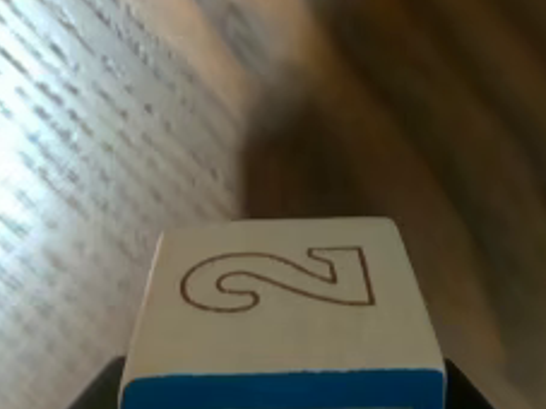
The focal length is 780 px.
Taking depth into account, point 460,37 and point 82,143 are 0.056 m apart.
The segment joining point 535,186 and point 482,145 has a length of 0.011 m.
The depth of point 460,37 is 0.105 m.
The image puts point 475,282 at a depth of 0.124 m.
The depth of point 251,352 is 0.075 m.
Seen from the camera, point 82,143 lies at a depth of 0.113 m.
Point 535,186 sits 0.116 m from the camera.
